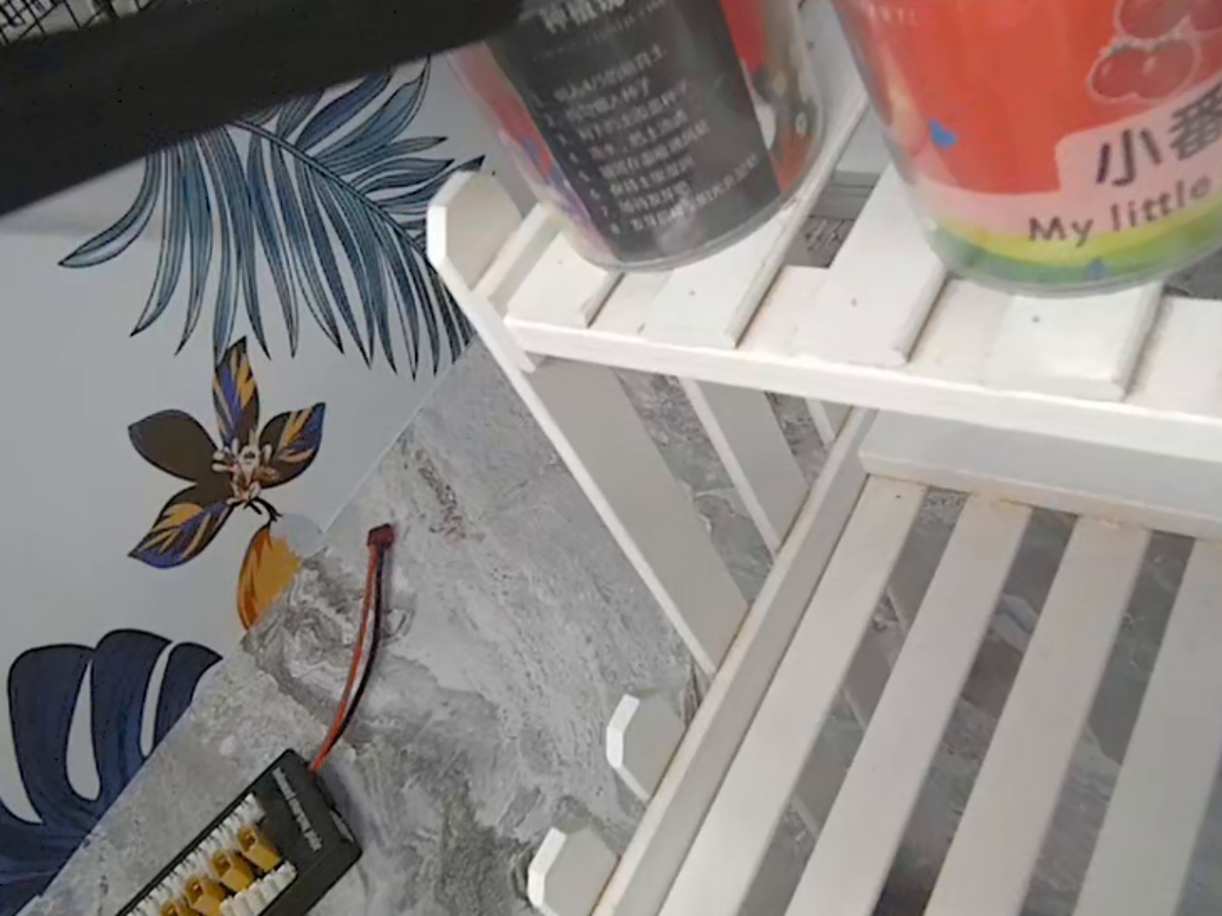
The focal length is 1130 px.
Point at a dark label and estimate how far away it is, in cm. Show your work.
Location: (617, 59)
Endpoints: (545, 160), (745, 67)
Size in pixels = √((745 - 545)² + (160 - 67)²) = 221 px
True size ≈ 3.5 cm
Distance = focal length · true size / size in pixels = 1130 · 3.5 / 221 = 17.9 cm
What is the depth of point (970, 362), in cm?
16.6
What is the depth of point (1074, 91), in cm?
13.6
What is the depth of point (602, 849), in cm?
27.7
